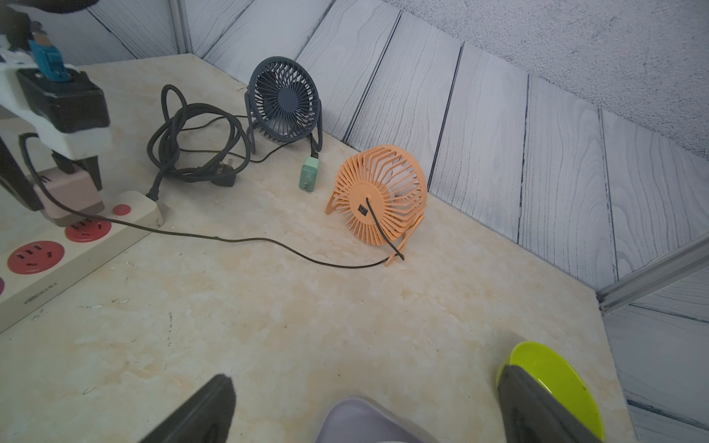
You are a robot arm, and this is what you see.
Seen in this image, does the orange desk fan lie right or left of the gripper?
A) right
B) left
A) right

Does the green plug have to shift right to be in line with the gripper, which stays put?
A) No
B) Yes
B) Yes

